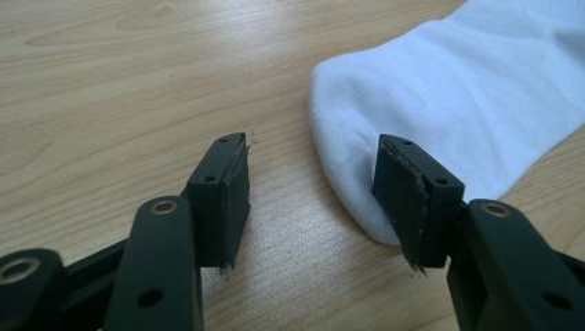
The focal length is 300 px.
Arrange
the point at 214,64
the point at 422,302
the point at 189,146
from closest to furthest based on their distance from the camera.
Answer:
the point at 422,302 → the point at 189,146 → the point at 214,64

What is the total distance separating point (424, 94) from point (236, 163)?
0.267 feet

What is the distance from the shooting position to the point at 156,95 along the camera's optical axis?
0.126 meters

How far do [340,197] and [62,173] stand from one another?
10.0cm

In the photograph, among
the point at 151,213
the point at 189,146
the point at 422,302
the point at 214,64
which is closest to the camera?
the point at 151,213

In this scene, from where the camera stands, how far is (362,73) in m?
0.115

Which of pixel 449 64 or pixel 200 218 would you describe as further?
pixel 449 64

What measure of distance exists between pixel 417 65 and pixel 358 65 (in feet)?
0.105

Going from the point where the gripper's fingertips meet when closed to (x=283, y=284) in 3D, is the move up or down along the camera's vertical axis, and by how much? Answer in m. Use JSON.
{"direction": "down", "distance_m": 0.036}

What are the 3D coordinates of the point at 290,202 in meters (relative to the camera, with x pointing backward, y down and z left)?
(-0.107, 0.013, 0.001)

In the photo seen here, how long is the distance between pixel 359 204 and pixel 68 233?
0.316 feet

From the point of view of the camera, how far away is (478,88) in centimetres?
13.4

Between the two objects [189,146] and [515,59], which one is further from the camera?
[515,59]

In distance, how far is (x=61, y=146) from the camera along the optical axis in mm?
112

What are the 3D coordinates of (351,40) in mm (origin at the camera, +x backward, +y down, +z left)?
(-148, -62, -29)

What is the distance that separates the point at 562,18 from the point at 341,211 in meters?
0.165

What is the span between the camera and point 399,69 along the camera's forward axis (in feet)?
0.413

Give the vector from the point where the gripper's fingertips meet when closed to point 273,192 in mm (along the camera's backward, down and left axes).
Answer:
(3, 8, 17)

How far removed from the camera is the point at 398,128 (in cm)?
11.0

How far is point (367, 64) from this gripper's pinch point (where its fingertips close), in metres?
0.050

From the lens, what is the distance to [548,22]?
0.154 m

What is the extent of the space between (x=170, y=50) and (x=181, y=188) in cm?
7.1

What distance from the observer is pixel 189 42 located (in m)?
0.142

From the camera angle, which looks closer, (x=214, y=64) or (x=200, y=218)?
(x=200, y=218)

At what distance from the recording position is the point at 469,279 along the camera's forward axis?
66 millimetres

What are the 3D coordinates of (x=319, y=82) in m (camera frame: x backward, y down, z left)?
(-0.114, -0.032, -0.010)

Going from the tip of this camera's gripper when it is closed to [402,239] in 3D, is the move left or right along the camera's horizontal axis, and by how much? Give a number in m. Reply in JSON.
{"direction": "right", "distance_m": 0.020}
